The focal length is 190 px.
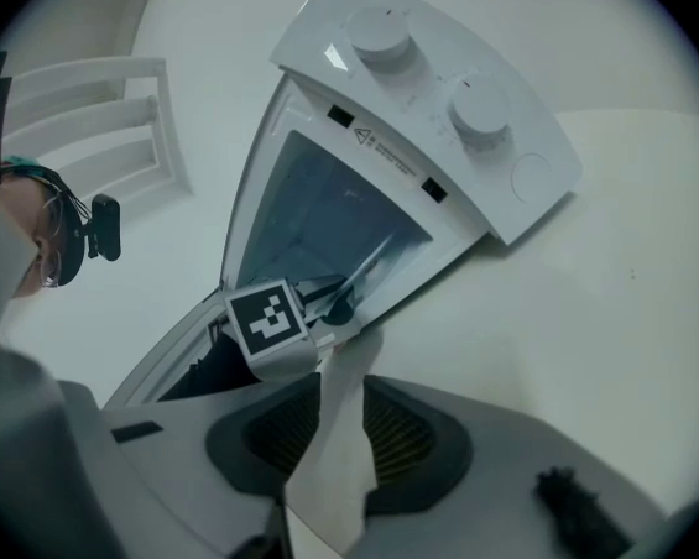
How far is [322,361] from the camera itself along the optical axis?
35.7 centimetres

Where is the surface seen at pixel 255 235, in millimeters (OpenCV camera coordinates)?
(-129, -61, 239)

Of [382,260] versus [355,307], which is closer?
[355,307]

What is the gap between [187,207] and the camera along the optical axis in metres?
0.622

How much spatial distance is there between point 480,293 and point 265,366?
0.616 feet

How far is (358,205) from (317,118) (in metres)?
0.295

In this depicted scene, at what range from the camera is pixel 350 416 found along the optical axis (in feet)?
0.607

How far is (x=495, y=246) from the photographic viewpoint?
0.525 ft

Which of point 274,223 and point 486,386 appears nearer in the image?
point 486,386

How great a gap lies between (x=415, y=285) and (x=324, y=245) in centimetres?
34.2

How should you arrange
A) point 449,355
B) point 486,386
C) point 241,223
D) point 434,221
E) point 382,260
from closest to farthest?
point 486,386 → point 449,355 → point 434,221 → point 241,223 → point 382,260

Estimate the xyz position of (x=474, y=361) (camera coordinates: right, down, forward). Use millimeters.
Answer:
(91, 59, 115)

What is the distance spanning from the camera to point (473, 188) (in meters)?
0.113

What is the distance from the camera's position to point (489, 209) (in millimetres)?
117

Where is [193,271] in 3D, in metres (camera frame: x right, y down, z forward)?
(-0.523, -0.031, 0.519)

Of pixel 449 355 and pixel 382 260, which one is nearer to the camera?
pixel 449 355

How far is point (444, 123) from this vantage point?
94mm

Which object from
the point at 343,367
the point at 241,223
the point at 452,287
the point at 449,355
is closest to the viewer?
the point at 449,355

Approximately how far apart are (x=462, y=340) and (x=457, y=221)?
10.5 centimetres

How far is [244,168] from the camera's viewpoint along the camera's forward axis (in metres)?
0.174

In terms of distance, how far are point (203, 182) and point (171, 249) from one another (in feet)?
1.037

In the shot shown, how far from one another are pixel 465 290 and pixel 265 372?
191mm

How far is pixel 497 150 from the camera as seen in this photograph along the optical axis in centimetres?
9.3
